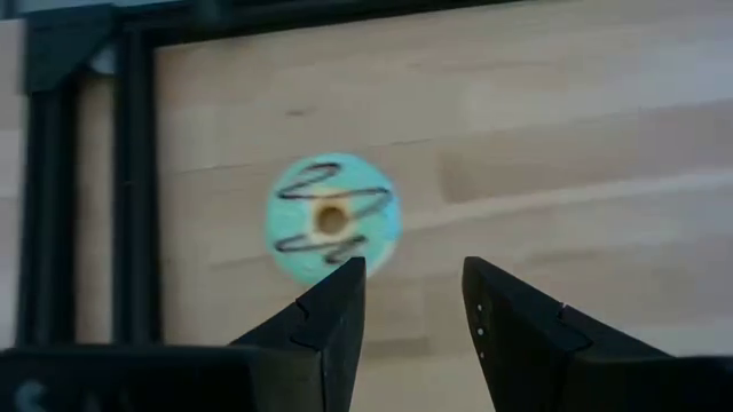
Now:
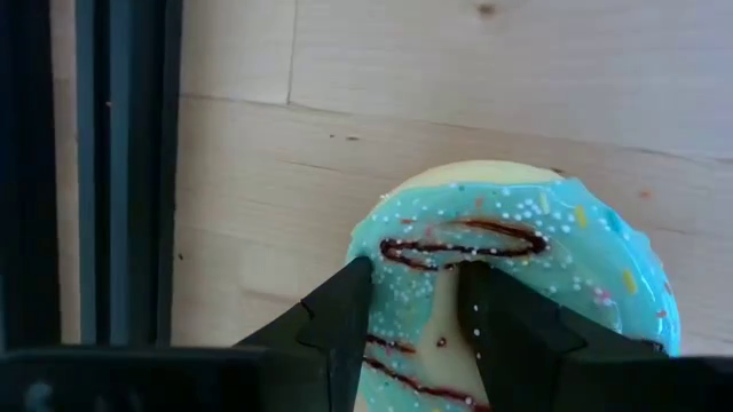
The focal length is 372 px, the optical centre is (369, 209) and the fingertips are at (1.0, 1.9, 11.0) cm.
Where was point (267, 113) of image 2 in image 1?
[206, 173]
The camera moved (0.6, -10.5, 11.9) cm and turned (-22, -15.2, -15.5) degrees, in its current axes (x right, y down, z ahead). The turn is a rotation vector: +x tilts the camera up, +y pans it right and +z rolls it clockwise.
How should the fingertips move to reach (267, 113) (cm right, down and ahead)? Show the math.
Same point in image 1: (206, 173)
Lens distortion: small
With the camera's turn undone = (206, 173) rotated by (22, 15.2, 15.5) degrees = (336, -9)
Parallax in y = -9 - 113 = -122 px
Pixels from centre = -9 - 209 = -218 px
Depth = (focal length * move down - pixels from centre * move ahead) / parallax = (372 * (-10.5) - (-218) * 11.9) / (-122) = (-3906 - (-2594.2)) / (-122) = -1311.8 / (-122) = 10.8 cm
Right of the camera = (x - centre x) * depth / focal length = (267 - 369) * 10.8 / 372 = -3.0 cm
Down from the camera = (y - centre y) * depth / focal length = (113 - 209) * 10.8 / 372 = -2.8 cm
Offset = (right, down, depth) - fingertips = (-3.0, -2.8, 10.8) - (1.0, 1.9, 11.0) = (-4.0, -4.7, -0.2) cm
Between the fingers? no
